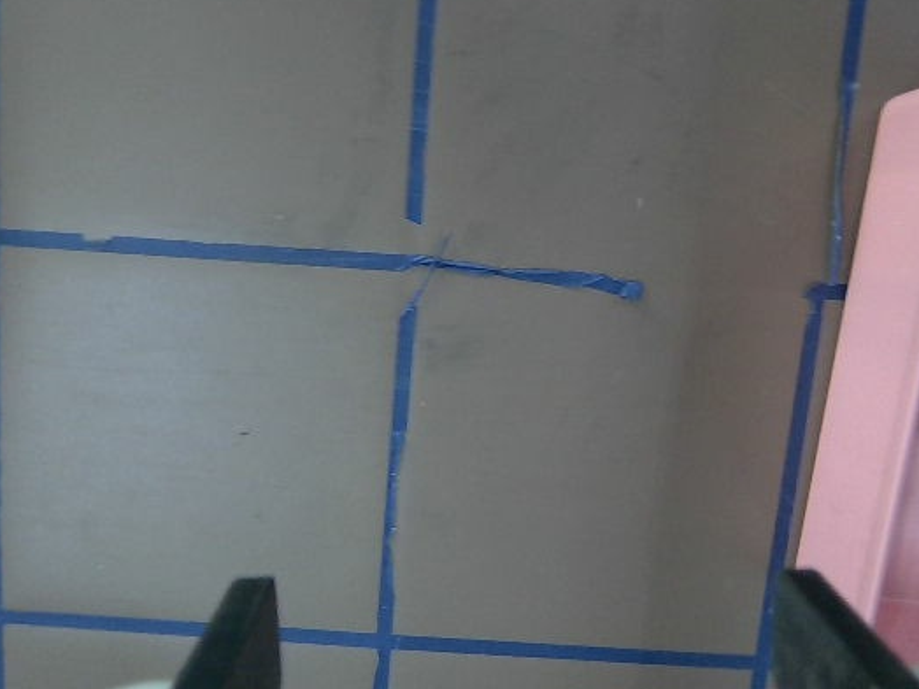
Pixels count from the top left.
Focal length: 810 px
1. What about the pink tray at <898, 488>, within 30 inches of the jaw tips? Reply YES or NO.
YES
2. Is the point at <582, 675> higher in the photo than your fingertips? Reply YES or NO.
NO
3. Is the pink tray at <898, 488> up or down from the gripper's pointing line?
down
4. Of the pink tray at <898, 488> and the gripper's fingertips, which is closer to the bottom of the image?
the gripper's fingertips
